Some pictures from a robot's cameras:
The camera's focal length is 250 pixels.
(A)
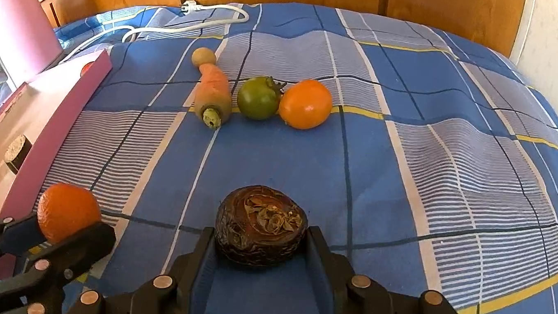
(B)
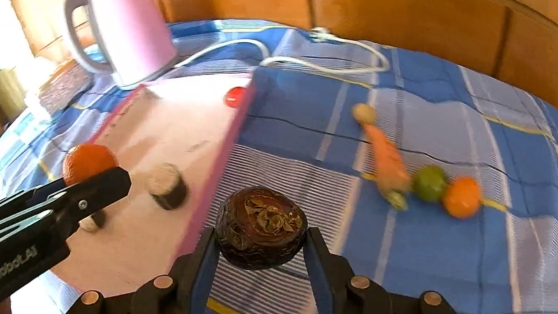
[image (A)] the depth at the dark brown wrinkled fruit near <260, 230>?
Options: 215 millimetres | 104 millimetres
104 millimetres
